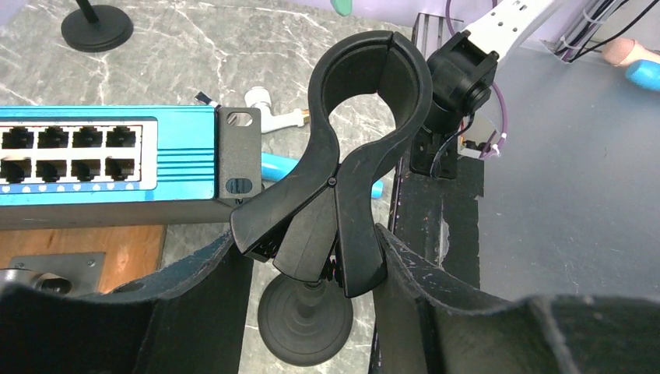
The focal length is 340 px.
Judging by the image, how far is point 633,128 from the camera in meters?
0.58

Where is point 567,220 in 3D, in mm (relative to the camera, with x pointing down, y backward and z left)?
(46, -483, -347)

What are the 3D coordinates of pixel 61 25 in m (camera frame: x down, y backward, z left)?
(-0.280, -0.569, 0.458)

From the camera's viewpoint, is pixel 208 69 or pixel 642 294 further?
pixel 208 69

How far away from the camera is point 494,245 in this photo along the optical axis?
1.488 ft

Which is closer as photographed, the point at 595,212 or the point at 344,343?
the point at 344,343

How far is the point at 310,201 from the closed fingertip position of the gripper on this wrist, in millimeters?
36

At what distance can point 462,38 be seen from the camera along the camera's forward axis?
41.0 cm

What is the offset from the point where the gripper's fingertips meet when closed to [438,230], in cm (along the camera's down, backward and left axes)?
(3.8, -30.8, -15.5)

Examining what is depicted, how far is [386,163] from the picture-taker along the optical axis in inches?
4.84

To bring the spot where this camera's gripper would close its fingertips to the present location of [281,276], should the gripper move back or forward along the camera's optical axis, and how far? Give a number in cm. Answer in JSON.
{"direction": "forward", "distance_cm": 25.8}

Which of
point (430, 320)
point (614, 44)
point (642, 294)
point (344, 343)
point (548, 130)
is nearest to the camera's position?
point (430, 320)

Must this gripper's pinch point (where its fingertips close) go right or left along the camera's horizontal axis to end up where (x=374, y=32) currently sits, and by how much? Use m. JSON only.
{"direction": "right", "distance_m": 0.024}

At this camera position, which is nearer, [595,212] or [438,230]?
[438,230]

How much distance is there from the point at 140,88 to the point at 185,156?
0.48 meters

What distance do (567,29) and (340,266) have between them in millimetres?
769

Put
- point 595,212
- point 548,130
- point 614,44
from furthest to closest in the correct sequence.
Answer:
point 614,44 → point 548,130 → point 595,212

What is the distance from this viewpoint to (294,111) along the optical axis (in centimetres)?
50.8

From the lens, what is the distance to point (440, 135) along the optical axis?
1.687 feet

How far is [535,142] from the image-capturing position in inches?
21.57

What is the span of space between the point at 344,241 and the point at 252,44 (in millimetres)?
585

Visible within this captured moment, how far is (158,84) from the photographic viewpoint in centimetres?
54.1

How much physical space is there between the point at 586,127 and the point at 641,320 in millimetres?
694

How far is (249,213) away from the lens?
0.11m

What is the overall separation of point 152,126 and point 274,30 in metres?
0.55

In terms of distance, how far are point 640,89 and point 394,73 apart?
2.505ft

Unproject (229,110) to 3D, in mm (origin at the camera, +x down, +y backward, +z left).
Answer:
(-37, -156, 46)
